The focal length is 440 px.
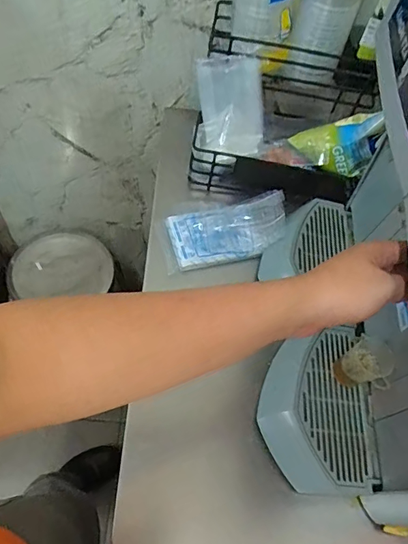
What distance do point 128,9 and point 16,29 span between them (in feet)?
0.739

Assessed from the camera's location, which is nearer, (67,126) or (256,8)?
(256,8)

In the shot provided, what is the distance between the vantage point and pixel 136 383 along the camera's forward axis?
356 millimetres

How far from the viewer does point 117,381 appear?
0.346 m

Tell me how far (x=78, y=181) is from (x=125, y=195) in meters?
0.128

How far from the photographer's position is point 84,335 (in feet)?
1.105

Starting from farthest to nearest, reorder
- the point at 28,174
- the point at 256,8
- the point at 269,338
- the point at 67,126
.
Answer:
the point at 28,174 > the point at 67,126 > the point at 256,8 > the point at 269,338

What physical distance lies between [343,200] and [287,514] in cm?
55.6

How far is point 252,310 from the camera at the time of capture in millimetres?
375

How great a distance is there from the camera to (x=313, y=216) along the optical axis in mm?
749

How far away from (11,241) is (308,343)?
105.8cm

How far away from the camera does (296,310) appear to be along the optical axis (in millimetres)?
378

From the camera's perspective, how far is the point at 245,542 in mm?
750

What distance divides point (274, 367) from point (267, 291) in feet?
0.932

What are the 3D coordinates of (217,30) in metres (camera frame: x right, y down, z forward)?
(0.020, -0.396, 0.815)

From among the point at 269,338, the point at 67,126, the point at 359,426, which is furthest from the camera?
the point at 67,126

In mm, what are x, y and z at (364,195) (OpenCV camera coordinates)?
(253, -109, 743)

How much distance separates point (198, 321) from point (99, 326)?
0.082 meters

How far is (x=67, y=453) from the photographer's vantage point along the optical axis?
1.316 metres

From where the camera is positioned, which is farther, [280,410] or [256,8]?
[256,8]

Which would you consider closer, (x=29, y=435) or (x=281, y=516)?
(x=281, y=516)

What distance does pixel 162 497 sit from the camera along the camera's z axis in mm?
828

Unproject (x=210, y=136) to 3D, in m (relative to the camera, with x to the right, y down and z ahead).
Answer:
(0.008, -0.229, 0.834)
